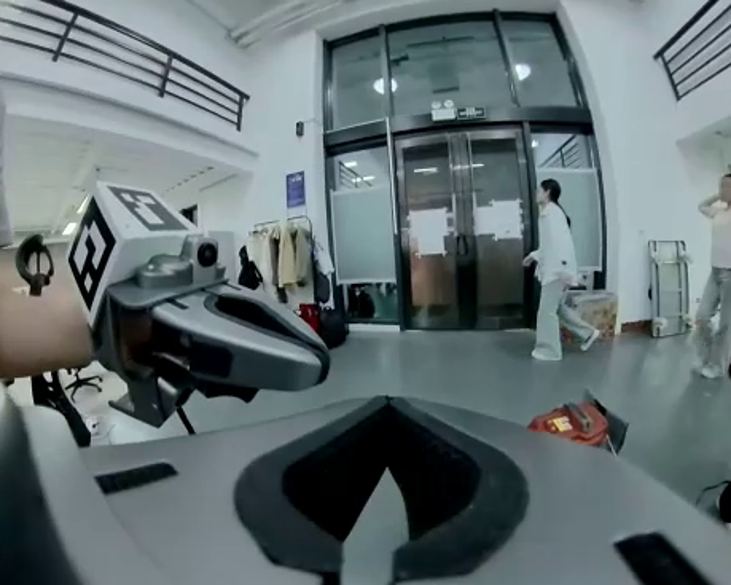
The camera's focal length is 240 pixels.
The distance separating the vacuum cleaner at (575, 423) and the surface at (473, 402) is roughly 0.95m.
The distance separating the surface at (347, 306) and the surface at (261, 88) is roughly 3.60m.
The distance separating the surface at (410, 144) and the surface at (543, 333) is roughly 2.62m.
